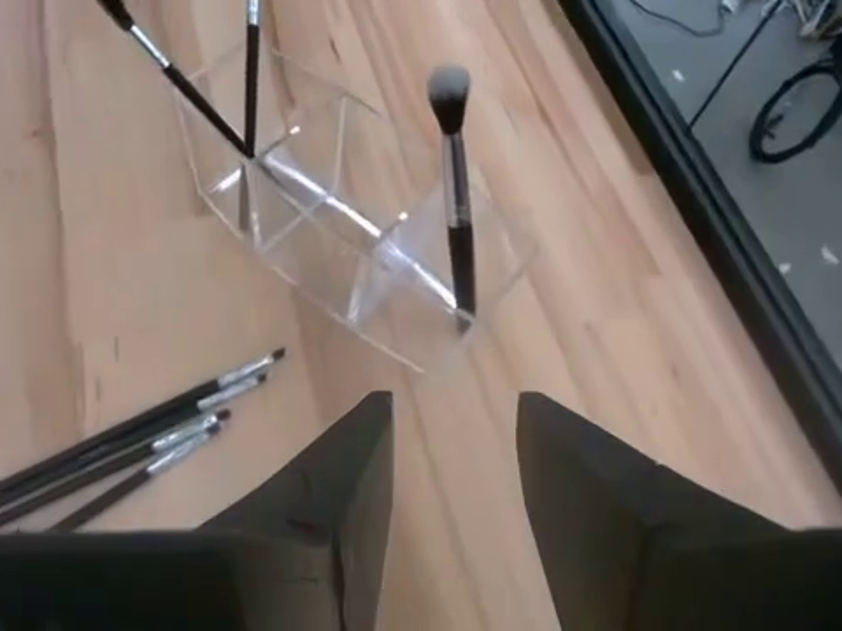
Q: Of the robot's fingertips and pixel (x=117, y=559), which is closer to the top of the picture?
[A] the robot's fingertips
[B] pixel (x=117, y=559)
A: [A] the robot's fingertips
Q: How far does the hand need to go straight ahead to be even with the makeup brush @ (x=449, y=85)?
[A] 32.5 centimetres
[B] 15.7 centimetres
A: [B] 15.7 centimetres
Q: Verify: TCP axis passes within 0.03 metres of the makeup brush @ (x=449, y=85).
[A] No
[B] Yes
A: [A] No
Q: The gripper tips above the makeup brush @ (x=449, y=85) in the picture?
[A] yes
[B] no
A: [B] no
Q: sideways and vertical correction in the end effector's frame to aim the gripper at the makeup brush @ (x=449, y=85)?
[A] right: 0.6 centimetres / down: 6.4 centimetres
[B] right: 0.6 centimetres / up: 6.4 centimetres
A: [B] right: 0.6 centimetres / up: 6.4 centimetres
